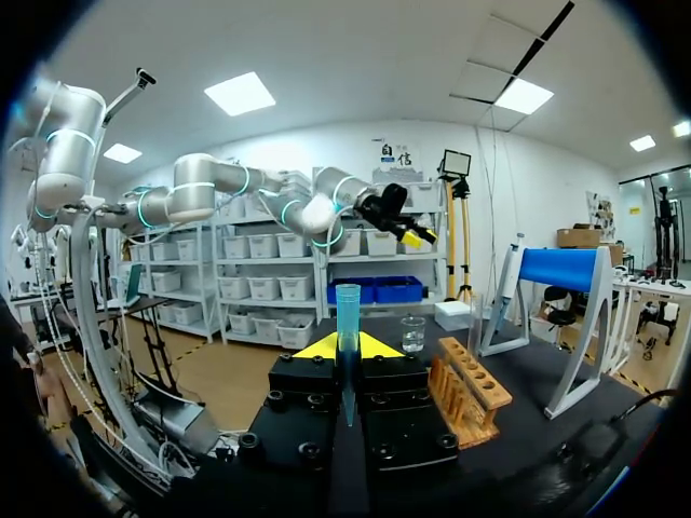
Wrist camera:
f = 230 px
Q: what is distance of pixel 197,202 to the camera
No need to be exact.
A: about 0.48 m
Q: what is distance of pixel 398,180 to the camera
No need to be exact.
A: about 2.49 m
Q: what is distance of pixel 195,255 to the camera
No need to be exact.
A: about 2.17 m
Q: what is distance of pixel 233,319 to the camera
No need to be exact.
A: about 2.19 m
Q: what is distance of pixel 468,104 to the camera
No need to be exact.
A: about 1.97 m
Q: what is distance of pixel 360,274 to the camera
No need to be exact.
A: about 2.57 m
